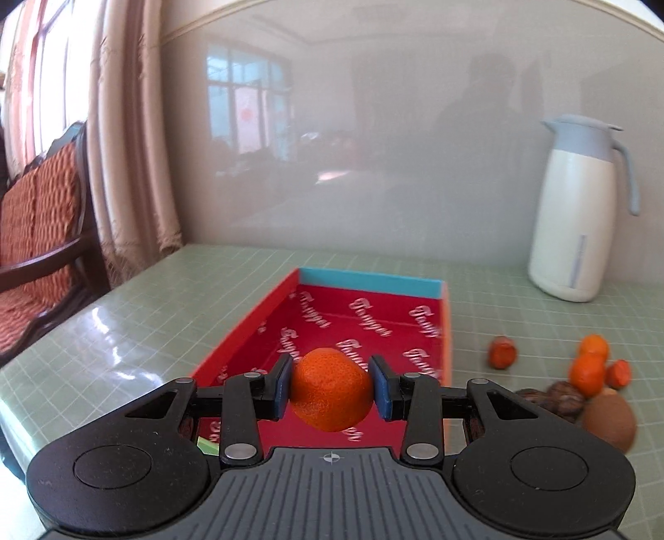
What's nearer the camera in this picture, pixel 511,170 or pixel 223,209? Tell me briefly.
Pixel 511,170, I think.
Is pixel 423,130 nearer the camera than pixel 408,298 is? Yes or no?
no
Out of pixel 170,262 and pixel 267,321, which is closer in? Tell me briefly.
Pixel 267,321, I think.
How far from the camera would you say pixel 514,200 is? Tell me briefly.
It's 44.2 centimeters away.
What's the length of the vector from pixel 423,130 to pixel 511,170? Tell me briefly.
approx 16.3 centimeters
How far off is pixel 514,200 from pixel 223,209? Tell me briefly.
It's about 57.8 centimeters.
